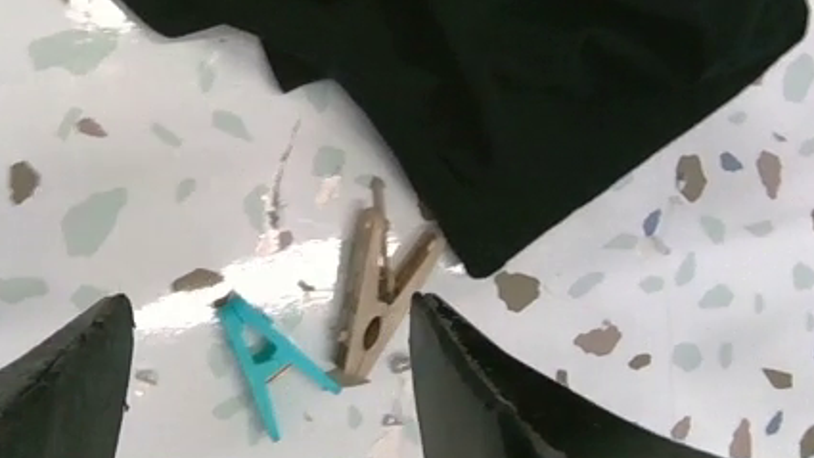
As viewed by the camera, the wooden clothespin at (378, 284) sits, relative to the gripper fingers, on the right.
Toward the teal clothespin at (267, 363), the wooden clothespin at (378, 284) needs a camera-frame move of 37 mm left, 24 mm down and 10 mm back.
